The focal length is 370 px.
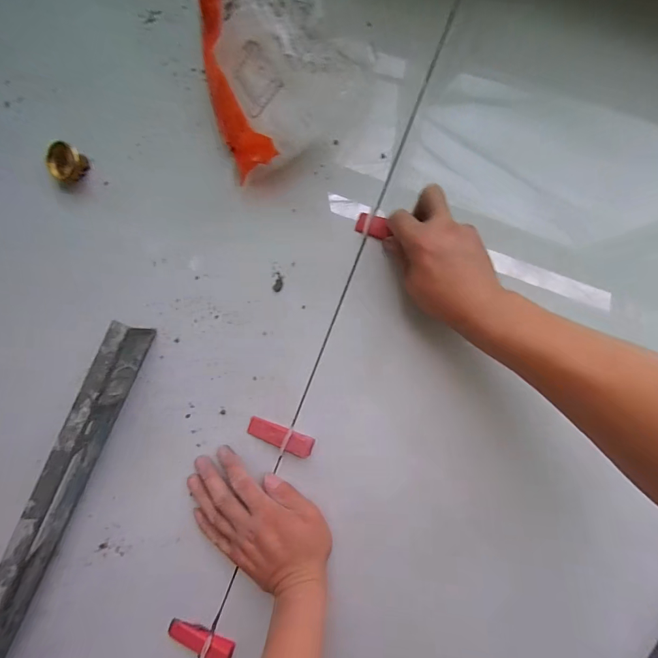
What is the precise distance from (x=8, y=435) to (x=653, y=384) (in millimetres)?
1083

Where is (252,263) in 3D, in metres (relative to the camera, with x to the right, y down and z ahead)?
(-0.086, -0.074, 0.414)

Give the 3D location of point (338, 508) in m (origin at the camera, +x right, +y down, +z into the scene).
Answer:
(0.011, 0.200, 0.412)

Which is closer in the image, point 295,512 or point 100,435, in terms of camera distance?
point 295,512

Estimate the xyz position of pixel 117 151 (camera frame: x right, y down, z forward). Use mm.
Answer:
(-246, -206, 429)

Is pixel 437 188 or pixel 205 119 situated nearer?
pixel 437 188

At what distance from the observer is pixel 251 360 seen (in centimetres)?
41.3

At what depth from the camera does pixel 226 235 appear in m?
0.418

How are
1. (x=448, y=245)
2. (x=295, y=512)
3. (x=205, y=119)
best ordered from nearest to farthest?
1. (x=448, y=245)
2. (x=295, y=512)
3. (x=205, y=119)

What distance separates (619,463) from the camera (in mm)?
250

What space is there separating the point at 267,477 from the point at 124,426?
0.595ft

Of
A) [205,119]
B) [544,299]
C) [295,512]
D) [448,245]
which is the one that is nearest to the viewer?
[448,245]

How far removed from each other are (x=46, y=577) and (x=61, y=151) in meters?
0.485

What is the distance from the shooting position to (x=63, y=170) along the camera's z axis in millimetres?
419

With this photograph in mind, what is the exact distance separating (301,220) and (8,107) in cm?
38.2

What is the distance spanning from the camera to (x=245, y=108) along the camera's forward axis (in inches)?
13.33

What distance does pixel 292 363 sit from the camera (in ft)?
1.344

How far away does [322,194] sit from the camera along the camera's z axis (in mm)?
409

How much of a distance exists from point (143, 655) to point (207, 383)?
0.341 meters

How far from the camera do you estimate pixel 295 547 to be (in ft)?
1.186

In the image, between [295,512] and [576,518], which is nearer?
[295,512]

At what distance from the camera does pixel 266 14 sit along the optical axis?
29.0cm

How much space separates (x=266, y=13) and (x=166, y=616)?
2.006 ft
